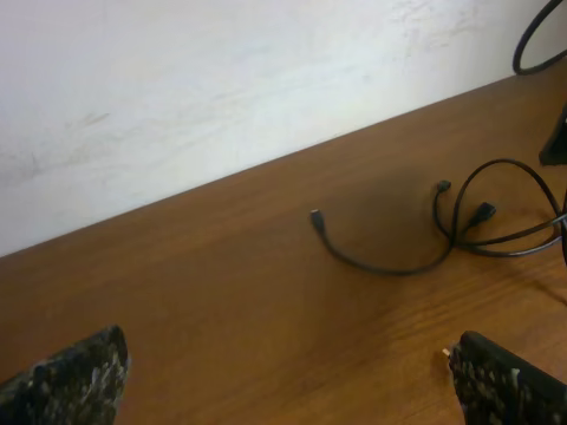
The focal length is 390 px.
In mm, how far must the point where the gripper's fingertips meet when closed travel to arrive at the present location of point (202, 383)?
373

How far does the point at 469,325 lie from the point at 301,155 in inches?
16.45

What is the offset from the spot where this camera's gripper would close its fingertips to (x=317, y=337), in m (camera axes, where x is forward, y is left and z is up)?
(0.343, -0.036, -0.109)

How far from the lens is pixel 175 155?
65.0 cm

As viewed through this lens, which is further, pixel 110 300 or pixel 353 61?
pixel 353 61

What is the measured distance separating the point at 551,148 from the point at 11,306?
28.31 inches

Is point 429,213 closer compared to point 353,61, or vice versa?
point 429,213

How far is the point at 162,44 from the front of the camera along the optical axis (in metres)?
0.543

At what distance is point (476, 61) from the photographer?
0.753 m

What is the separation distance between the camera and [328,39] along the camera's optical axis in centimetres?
62.2

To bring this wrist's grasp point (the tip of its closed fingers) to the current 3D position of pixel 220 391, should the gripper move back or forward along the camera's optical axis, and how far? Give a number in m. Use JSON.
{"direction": "forward", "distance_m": 0.317}

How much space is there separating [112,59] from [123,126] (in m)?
0.100

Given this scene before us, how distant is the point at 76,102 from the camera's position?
54.9cm

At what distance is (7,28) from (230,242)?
385mm

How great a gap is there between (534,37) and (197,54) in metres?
0.686

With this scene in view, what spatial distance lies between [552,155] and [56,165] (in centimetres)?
65.6

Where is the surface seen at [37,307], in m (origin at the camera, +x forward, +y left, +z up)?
(0.549, 0.346, -0.134)

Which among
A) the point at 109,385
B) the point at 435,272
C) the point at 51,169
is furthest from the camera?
the point at 51,169

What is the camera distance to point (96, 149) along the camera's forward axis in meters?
0.598

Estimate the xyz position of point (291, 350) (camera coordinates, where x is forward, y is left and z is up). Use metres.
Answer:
(0.433, -0.009, -0.156)

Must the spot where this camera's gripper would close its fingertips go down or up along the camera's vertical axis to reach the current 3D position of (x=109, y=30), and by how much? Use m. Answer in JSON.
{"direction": "up", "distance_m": 0.275}

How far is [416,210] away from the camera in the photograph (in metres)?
0.560

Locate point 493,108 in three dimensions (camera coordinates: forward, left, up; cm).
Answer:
(72.6, -40.8, 20.3)

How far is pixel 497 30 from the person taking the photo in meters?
0.725

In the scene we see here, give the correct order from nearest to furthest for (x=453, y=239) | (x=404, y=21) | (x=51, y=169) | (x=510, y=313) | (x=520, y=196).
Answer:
(x=510, y=313) < (x=453, y=239) < (x=520, y=196) < (x=51, y=169) < (x=404, y=21)

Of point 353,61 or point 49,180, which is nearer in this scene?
point 49,180

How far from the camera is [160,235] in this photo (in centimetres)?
61.7
